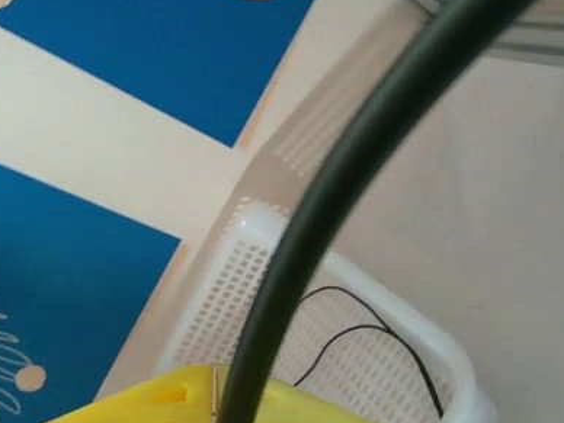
Which of these is closer to the viewer: point x=304, y=163 or point x=430, y=297?
Point x=430, y=297.

Which of these is closer to the viewer: point x=457, y=205 or point x=361, y=2?
Point x=457, y=205.

What's the distance to point x=374, y=316 from the camera position?
23 inches.

what is distance between point x=304, y=163 and point x=430, y=297
10 inches.

Let me know whether point x=256, y=246 is farther from the camera than 40 inches.
No.

Report the depth value at point x=148, y=80.
23 inches.

